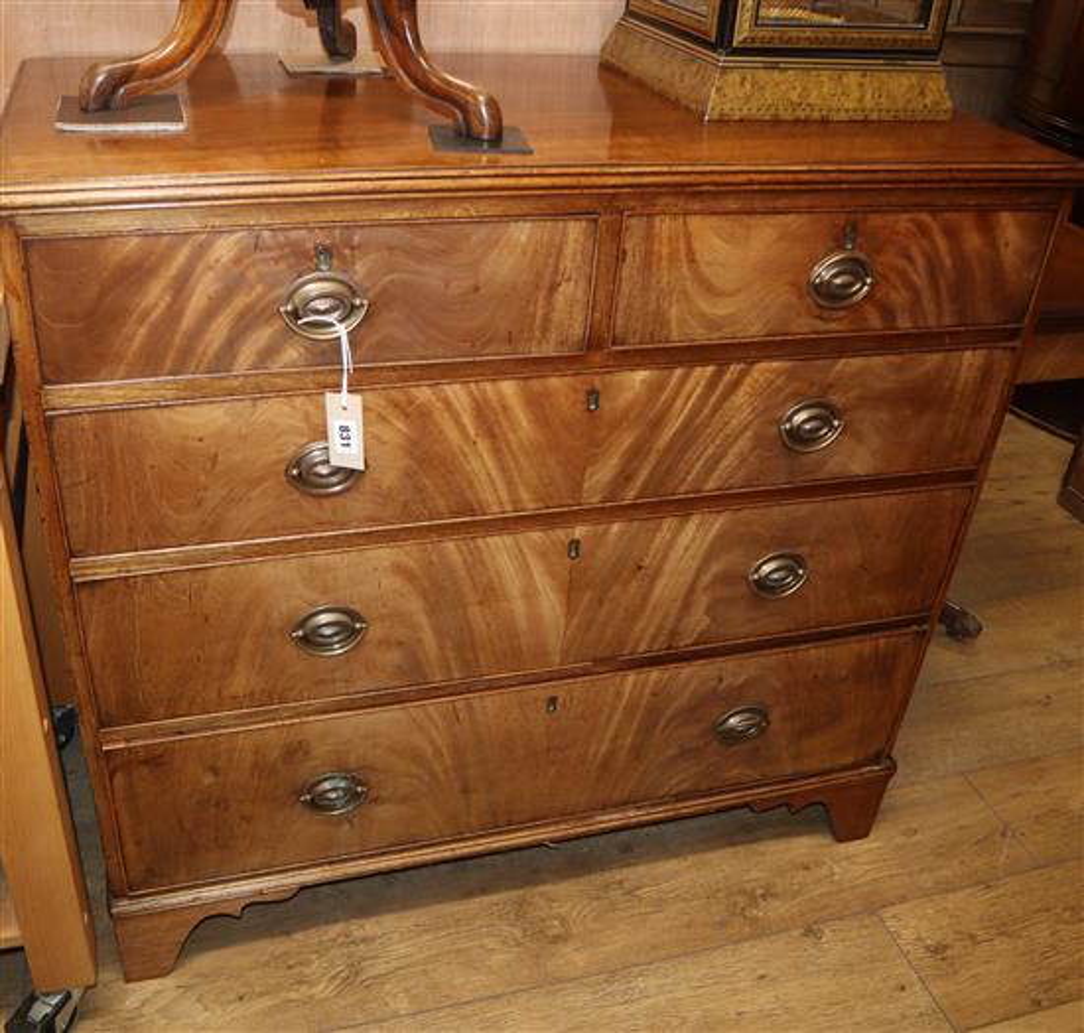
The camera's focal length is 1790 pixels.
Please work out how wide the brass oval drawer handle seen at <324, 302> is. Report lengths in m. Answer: 0.07 meters
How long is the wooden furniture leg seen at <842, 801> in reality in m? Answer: 0.17 meters
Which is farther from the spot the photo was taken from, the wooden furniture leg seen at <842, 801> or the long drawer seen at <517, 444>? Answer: the wooden furniture leg
